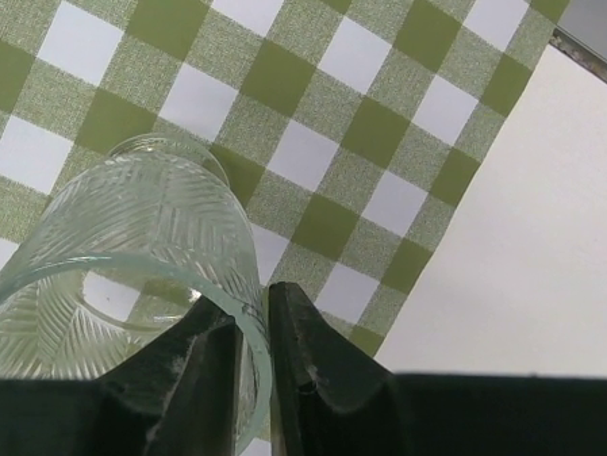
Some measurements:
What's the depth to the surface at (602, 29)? 266 mm
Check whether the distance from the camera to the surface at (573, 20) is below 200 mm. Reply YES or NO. NO
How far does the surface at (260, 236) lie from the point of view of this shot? 235 mm
